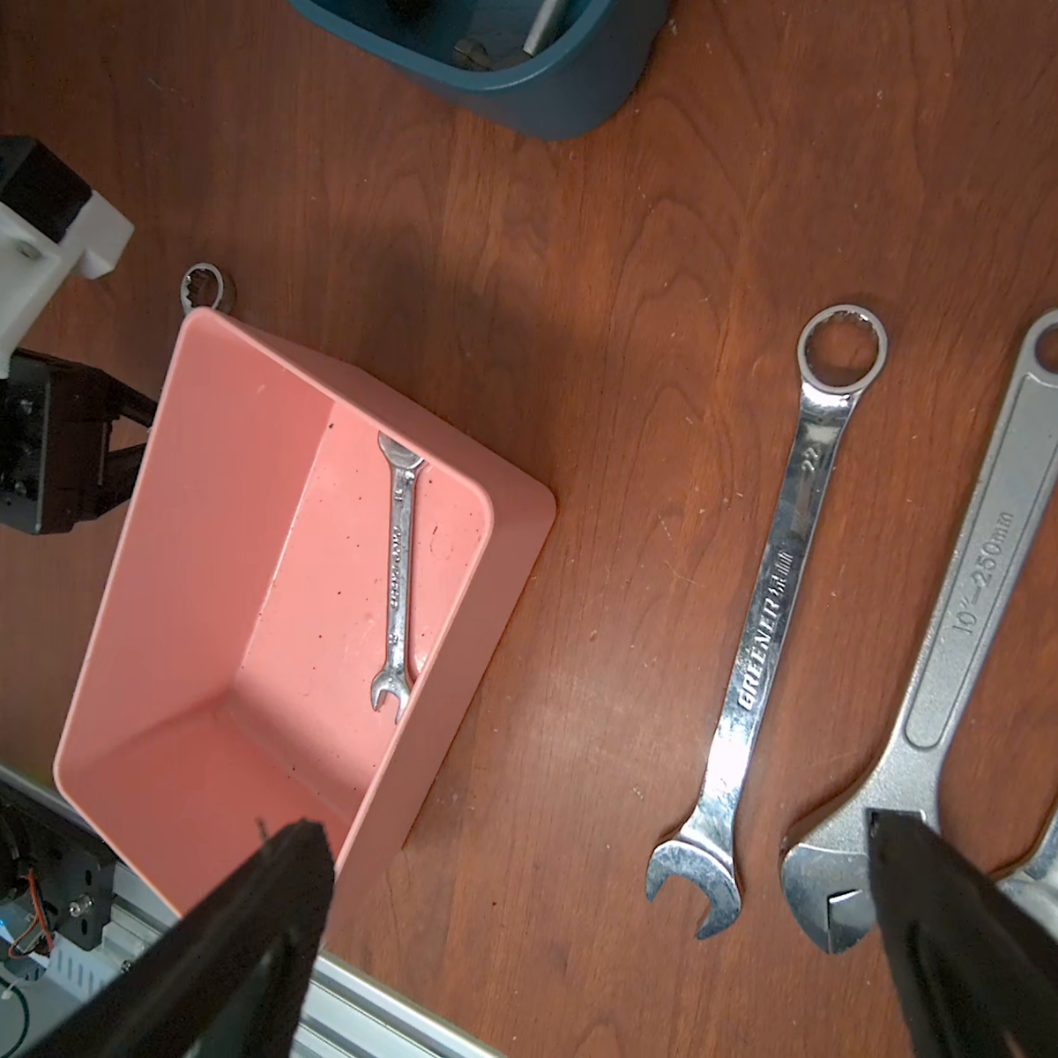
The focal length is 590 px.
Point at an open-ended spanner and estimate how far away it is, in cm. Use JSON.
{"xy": [695, 853], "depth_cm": 26.7}
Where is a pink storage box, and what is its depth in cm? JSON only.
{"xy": [224, 733], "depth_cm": 34.7}
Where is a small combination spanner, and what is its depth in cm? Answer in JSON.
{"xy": [395, 622], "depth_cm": 31.1}
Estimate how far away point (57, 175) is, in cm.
25.3
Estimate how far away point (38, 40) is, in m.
0.36
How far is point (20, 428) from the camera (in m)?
0.26
